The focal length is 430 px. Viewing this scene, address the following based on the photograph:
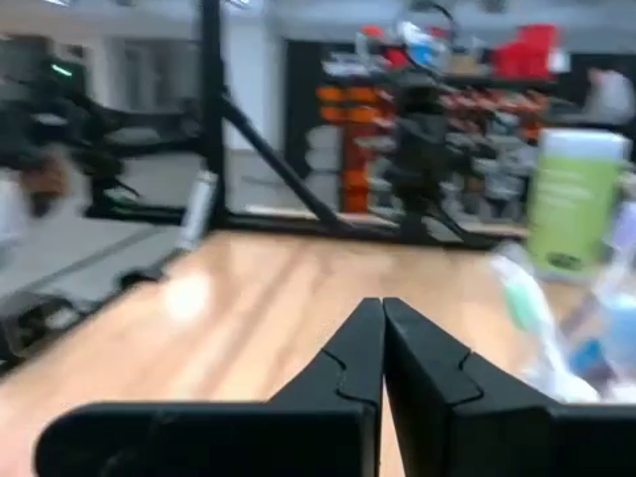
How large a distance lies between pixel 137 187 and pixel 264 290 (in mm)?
463

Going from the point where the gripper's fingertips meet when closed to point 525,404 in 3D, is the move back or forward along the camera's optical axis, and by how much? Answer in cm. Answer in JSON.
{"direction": "back", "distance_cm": 5.3}

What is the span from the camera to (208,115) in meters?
0.748

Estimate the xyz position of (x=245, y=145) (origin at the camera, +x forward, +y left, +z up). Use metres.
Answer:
(0.762, 0.126, 0.164)

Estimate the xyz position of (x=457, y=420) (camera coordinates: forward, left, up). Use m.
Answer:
(0.054, -0.018, -0.024)

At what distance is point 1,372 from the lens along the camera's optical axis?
389mm

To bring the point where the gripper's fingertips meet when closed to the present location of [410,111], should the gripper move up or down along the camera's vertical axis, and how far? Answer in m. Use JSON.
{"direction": "up", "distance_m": 0.194}

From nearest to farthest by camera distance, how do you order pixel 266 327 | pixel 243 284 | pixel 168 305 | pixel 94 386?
pixel 94 386 → pixel 266 327 → pixel 168 305 → pixel 243 284

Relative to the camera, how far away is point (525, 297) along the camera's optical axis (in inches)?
8.48

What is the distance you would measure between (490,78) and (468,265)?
1.780 meters

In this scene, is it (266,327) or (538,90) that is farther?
(538,90)

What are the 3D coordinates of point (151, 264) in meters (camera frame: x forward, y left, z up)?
(0.641, 0.243, -0.038)

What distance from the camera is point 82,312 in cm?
49.5

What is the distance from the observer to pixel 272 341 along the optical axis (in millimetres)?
451

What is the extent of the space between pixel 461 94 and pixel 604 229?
1778mm

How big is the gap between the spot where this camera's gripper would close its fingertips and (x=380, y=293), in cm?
46.6

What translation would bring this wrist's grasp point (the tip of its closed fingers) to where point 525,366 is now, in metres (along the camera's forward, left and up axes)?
(0.305, -0.190, -0.108)

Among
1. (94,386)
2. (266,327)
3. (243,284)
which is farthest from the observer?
(243,284)

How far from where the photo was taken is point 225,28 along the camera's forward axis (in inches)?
28.31

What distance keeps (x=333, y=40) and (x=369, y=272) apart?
359.9 centimetres

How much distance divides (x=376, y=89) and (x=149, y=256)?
2.174 metres

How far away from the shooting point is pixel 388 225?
2.586 ft

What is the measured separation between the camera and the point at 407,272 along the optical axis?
2.098 feet

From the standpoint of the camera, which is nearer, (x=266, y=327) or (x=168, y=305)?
(x=266, y=327)

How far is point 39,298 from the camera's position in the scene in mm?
425

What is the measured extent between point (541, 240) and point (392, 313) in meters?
0.615

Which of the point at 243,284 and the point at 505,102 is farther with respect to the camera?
the point at 505,102
